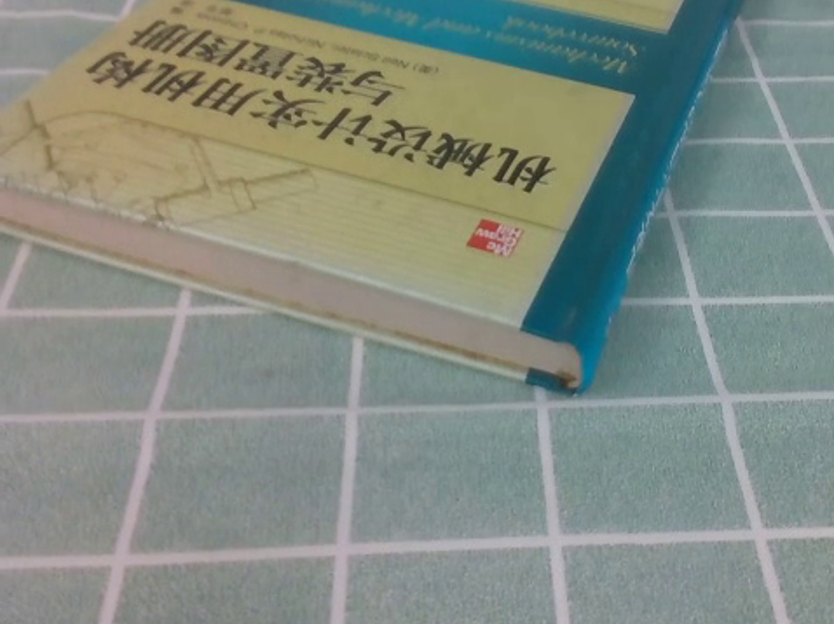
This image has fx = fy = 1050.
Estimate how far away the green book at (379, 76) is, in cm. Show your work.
True size ≈ 20.2 cm
Edges: (137, 10), (672, 158)
Size in pixels = √((672 - 137)² + (158 - 10)²) = 555 px
Distance = focal length × true size / size in pixels = 1050 × 20.2 / 555 = 38.2 cm
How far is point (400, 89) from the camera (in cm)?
35.9
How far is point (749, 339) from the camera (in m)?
0.313
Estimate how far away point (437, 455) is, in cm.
27.4
